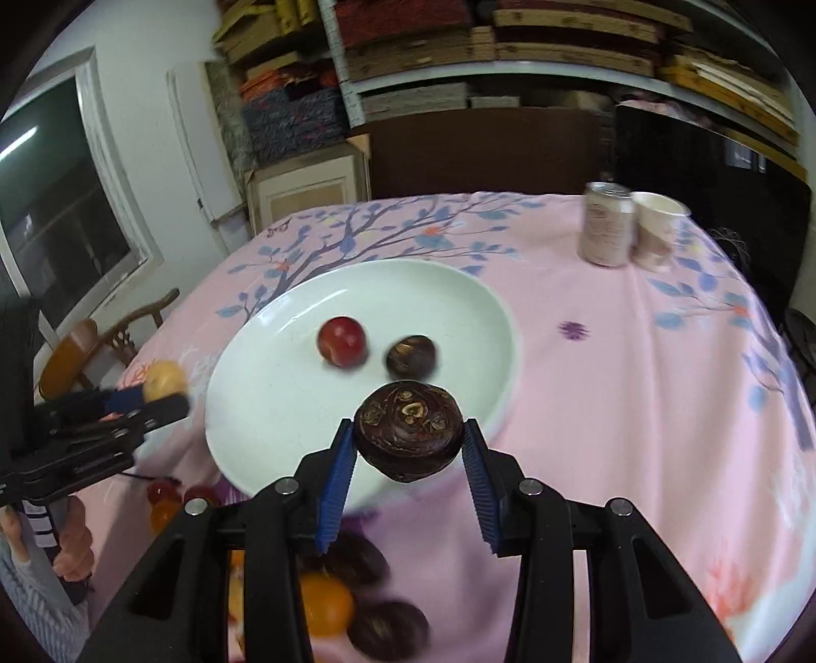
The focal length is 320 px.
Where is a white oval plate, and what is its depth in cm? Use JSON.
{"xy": [279, 404], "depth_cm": 24.4}
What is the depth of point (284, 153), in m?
1.18
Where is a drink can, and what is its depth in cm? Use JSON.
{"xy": [607, 235], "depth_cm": 28.2}
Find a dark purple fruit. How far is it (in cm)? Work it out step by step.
Pixel: (409, 424)
Endpoints: (357, 447), (460, 412)
Size in the image = sqrt((460 - 357)**2 + (447 - 412)**2) = 109 px
Real size ~ 4.1 cm
Distance = focal length * real size / size in the image = 320 * 4.1 / 109 = 12.0 cm
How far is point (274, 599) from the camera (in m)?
0.04
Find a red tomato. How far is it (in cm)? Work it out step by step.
Pixel: (341, 337)
Endpoints: (338, 317), (345, 368)
Size in the image = sqrt((345 - 338)**2 + (368 - 317)**2) = 51 px
Real size ~ 4.0 cm
Distance = focal length * real size / size in the image = 320 * 4.0 / 51 = 25.1 cm
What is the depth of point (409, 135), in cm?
92.2
